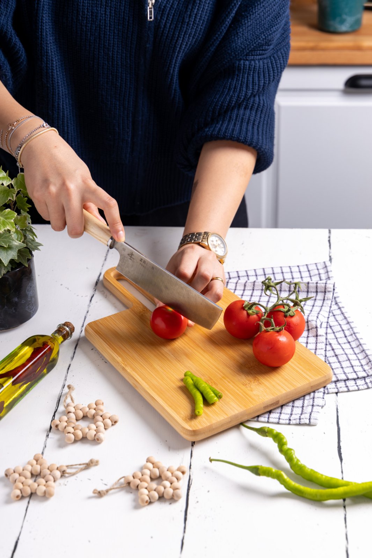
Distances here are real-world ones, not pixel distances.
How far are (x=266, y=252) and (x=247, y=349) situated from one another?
40 centimetres

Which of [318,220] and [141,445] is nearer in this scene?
[141,445]

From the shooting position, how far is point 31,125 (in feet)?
3.55

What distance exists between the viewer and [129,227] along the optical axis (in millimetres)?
1452

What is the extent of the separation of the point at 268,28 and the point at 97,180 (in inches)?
22.7

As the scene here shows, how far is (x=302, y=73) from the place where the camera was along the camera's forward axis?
2.11m

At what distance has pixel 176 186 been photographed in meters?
1.57

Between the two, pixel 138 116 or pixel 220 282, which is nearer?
pixel 220 282

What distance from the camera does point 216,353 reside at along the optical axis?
39.6 inches

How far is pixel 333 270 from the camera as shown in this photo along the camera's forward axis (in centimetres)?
126

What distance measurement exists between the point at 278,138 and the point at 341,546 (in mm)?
1791

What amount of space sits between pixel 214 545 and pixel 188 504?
0.07 m

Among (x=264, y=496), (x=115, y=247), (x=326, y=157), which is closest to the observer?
(x=264, y=496)

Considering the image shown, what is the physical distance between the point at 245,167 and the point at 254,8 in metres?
0.35

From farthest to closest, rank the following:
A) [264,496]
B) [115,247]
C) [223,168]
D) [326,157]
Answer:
1. [326,157]
2. [223,168]
3. [115,247]
4. [264,496]

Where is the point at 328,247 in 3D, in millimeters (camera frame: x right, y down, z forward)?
(348, -77, 1358)

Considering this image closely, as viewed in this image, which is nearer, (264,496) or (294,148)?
(264,496)

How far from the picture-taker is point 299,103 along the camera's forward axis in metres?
2.17

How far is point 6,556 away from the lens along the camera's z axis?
71 cm

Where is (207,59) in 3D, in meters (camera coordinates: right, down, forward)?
(0.05, -0.52, 1.32)

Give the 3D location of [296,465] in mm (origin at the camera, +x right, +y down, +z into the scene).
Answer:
(157, 266, 793)

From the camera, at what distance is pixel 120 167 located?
149cm

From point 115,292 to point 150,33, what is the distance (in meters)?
0.60
